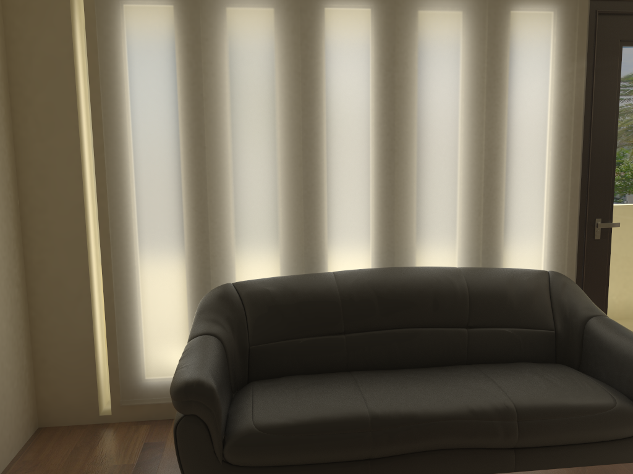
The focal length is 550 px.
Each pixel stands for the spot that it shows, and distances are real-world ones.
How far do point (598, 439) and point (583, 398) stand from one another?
0.19 metres

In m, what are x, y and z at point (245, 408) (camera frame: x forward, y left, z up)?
(2.45, 0.32, -0.77)

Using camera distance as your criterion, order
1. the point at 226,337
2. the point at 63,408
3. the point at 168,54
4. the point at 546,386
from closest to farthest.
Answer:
the point at 546,386, the point at 226,337, the point at 168,54, the point at 63,408

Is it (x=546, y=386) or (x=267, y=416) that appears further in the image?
(x=546, y=386)

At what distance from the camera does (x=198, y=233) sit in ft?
10.4

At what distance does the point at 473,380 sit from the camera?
2637 mm

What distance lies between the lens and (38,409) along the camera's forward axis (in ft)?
10.5

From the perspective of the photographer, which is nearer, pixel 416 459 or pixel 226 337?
pixel 416 459

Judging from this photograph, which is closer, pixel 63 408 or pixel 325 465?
pixel 325 465

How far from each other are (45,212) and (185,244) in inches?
31.0

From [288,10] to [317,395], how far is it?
2.07 metres

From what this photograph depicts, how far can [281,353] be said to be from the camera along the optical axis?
2.85 meters

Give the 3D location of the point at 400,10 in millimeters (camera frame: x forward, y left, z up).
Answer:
(3131, -482, 1294)

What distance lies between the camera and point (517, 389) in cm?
254

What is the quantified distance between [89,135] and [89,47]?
1.67ft

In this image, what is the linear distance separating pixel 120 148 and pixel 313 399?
1735 mm

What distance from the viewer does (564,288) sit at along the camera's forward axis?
314 cm

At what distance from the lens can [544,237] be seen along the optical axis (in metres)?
3.41

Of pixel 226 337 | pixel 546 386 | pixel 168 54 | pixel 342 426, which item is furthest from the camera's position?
pixel 168 54

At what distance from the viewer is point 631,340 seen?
8.75 ft

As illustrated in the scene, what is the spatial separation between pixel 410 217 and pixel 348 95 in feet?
2.65

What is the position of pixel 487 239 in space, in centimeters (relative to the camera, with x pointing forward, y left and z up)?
(337, -105, -2)

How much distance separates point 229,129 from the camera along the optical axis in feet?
10.2
